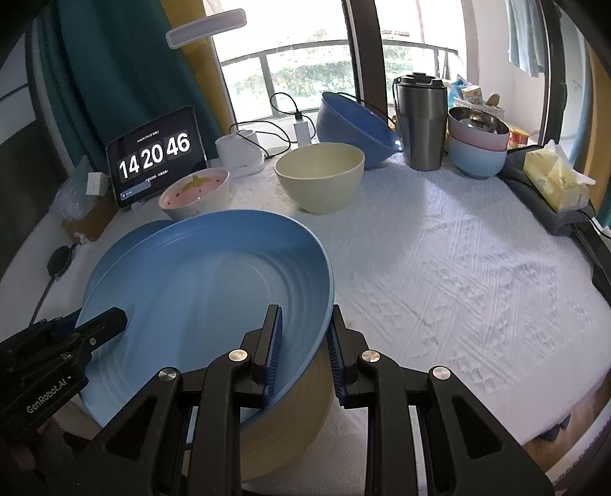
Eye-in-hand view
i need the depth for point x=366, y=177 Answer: 33.8 centimetres.
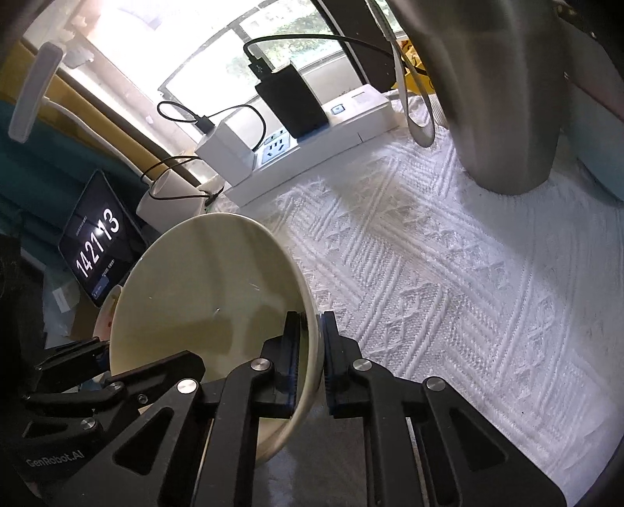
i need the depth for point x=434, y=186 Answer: 13.5 centimetres.
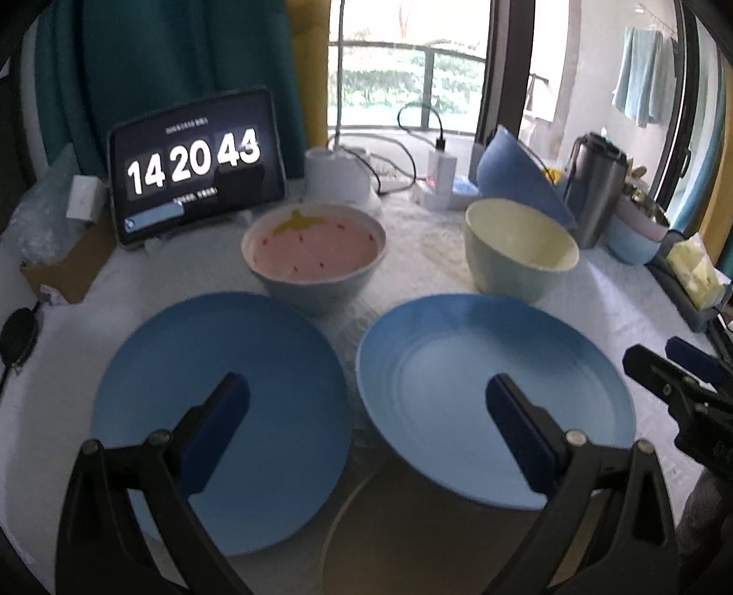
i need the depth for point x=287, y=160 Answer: 39.4 centimetres.
